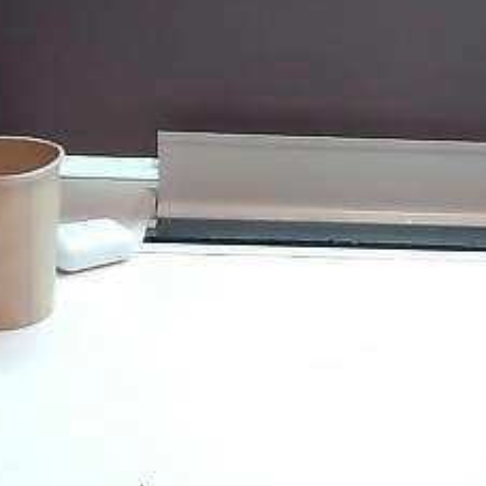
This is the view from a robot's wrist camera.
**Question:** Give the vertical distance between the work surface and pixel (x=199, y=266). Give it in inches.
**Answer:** 0.0 in.

